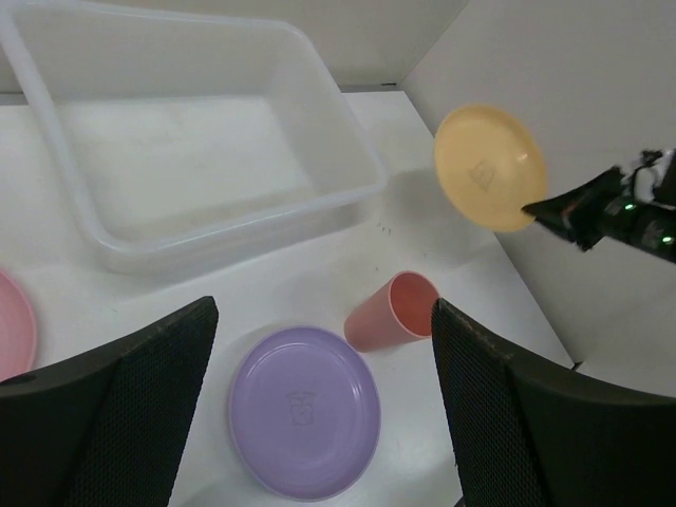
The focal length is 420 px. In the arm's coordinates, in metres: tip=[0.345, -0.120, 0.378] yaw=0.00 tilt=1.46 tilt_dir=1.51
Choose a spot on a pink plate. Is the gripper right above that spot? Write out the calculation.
Pink plate: pixel (17, 319)
Where the gripper would land: (160, 437)
Error right in the image ~ -0.155 m
Error up in the image ~ 0.093 m
Image right, in the arm's axes = (cos(yaw), sin(yaw)) = (cos(0.00), sin(0.00)) = (1.000, 0.000)
Image up, in the arm's axes = (-sin(yaw), cos(yaw)) = (0.000, 1.000)
Move = error right * image right + error up * image up = -0.155 * (1.000, 0.000) + 0.093 * (0.000, 1.000) = (-0.155, 0.093) m
New position = tip + move = (0.345, -0.120) + (-0.155, 0.093) = (0.190, -0.027) m
Length of the move = sqrt((-0.155)**2 + 0.093**2) = 0.181 m
Lined up (within 0.02 m)? 0.181 >= 0.02, so no
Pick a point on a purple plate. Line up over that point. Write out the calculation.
Purple plate: pixel (303, 395)
Where the gripper would land: (160, 437)
Error right in the image ~ 0.157 m
Error up in the image ~ 0.062 m
Image right, in the arm's axes = (cos(yaw), sin(yaw)) = (cos(0.00), sin(0.00)) = (1.000, 0.000)
Image up, in the arm's axes = (-sin(yaw), cos(yaw)) = (0.000, 1.000)
Move = error right * image right + error up * image up = 0.157 * (1.000, 0.000) + 0.062 * (0.000, 1.000) = (0.157, 0.062) m
New position = tip + move = (0.345, -0.120) + (0.157, 0.062) = (0.502, -0.058) m
Length of the move = sqrt(0.157**2 + 0.062**2) = 0.169 m
Already lined up (within 0.02 m)? 0.169 >= 0.02, so no
